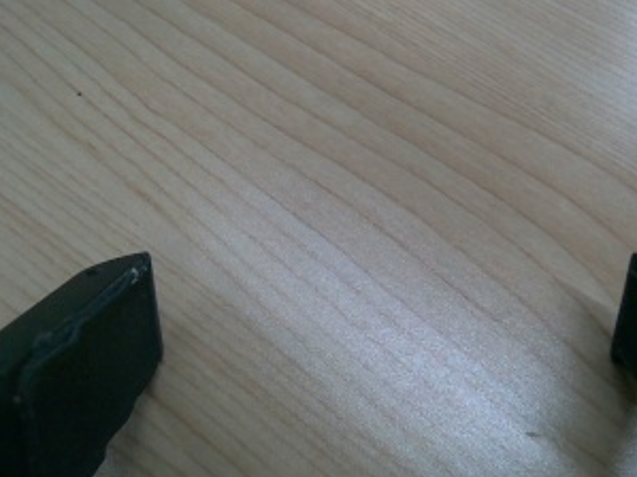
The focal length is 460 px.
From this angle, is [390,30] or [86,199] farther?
[390,30]

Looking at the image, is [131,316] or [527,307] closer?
[131,316]

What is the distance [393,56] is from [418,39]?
0.011 meters

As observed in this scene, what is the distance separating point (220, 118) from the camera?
5.00 inches

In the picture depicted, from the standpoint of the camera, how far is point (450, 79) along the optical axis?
129 millimetres

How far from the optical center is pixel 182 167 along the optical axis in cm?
12.0

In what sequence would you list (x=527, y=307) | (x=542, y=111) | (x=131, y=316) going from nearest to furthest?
(x=131, y=316), (x=527, y=307), (x=542, y=111)

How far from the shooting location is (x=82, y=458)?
63mm

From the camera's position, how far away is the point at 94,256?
0.360ft

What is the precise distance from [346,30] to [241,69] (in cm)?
3.4

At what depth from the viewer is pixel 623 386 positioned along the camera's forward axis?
0.296ft

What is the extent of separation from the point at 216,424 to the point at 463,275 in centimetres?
6.1

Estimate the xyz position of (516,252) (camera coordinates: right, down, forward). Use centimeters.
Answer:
(4.6, 0.3, 10.5)

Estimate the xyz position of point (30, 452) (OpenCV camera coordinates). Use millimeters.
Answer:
(-33, 25, 54)

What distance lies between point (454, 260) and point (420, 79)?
0.184 ft

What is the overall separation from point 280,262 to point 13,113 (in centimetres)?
8.9

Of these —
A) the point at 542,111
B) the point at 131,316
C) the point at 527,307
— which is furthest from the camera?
the point at 542,111

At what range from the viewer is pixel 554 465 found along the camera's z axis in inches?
3.34

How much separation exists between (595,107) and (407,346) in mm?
86

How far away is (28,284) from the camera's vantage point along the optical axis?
108 millimetres

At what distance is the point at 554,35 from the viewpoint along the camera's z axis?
0.136 metres

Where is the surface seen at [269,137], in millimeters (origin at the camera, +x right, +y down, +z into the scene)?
(-13, -27, 123)

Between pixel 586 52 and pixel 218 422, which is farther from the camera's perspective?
pixel 586 52
